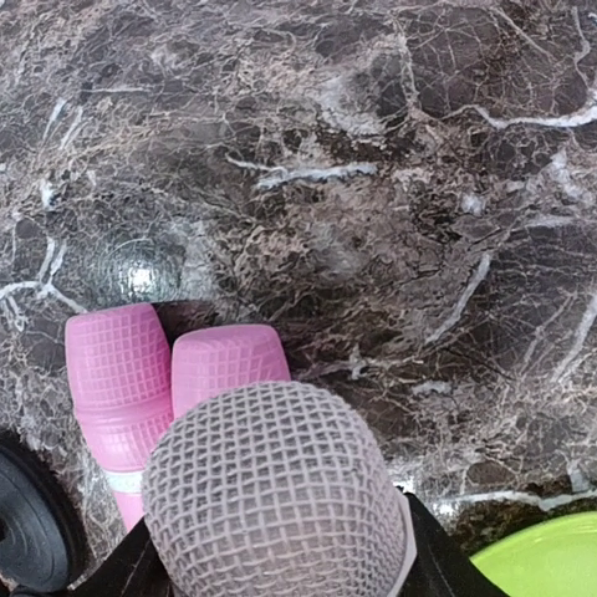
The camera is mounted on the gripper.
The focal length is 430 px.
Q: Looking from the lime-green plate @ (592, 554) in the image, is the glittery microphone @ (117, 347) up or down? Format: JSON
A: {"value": "up"}
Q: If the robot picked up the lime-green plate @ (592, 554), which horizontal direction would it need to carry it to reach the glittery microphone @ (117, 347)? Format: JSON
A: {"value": "left"}
